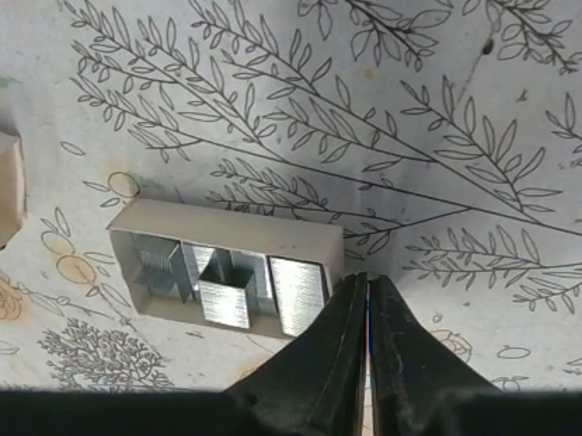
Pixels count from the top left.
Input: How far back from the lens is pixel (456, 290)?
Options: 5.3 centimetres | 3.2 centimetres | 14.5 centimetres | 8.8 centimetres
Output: 14.5 centimetres
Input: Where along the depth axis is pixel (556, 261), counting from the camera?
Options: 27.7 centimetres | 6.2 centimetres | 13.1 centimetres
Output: 13.1 centimetres
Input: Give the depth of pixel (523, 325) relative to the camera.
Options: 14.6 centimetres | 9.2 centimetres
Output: 14.6 centimetres
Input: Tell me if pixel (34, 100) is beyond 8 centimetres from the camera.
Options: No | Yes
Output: Yes
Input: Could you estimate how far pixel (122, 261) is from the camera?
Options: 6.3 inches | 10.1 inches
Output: 6.3 inches
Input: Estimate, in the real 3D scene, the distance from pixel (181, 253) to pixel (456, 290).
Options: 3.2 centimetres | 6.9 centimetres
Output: 6.9 centimetres
